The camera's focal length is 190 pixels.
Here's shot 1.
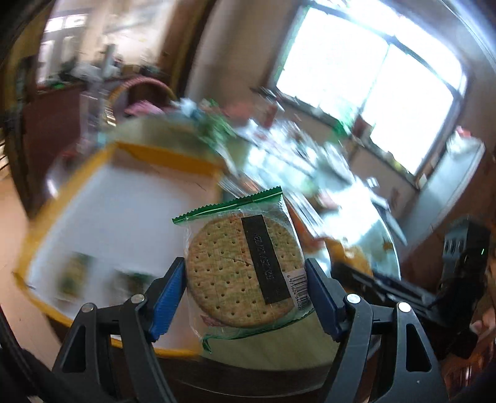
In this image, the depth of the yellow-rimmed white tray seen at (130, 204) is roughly 257 mm.
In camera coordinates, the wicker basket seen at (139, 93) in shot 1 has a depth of 1130 mm.
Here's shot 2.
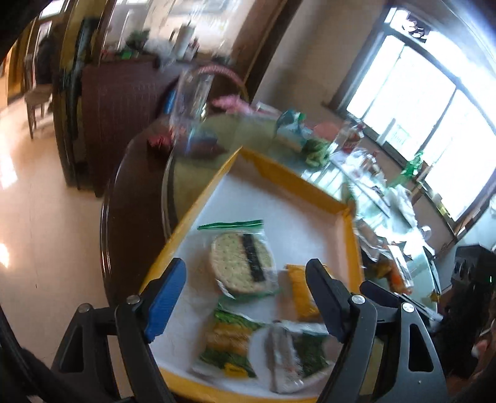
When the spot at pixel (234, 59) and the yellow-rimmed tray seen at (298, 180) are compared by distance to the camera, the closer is the yellow-rimmed tray seen at (298, 180).
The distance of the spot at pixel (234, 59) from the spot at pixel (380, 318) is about 1851 mm.
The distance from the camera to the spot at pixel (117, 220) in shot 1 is 229 mm.
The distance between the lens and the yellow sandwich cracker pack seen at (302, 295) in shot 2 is 186 mm.
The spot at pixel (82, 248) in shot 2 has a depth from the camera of 752 mm.
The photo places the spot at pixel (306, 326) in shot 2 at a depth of 159 mm.
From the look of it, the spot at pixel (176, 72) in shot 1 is 1364 mm from the camera.
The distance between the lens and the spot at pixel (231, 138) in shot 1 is 593 mm.
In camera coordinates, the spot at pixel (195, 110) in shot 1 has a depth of 525 mm.
